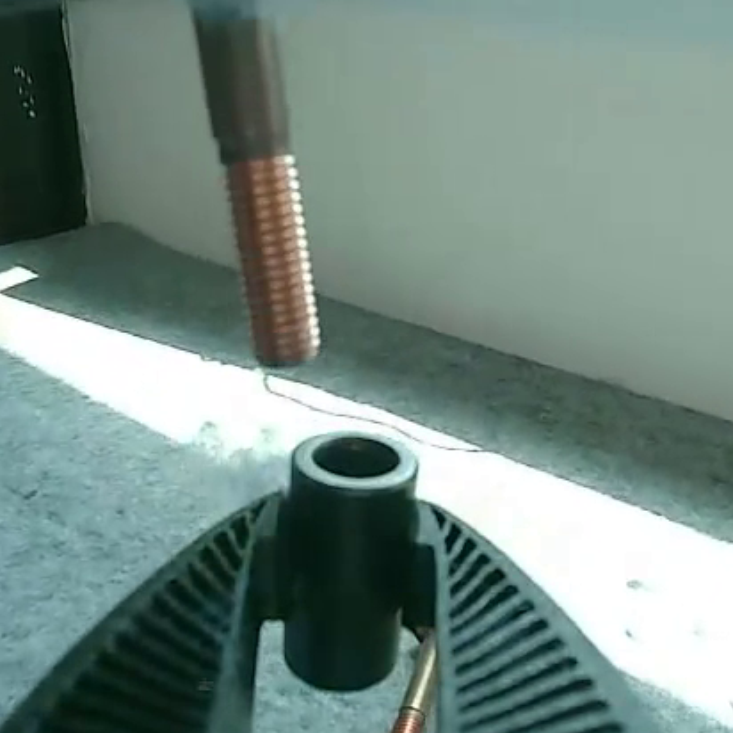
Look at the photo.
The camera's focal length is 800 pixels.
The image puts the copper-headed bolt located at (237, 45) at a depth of 3.9 inches.
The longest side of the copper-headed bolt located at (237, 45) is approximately 1.8 inches.
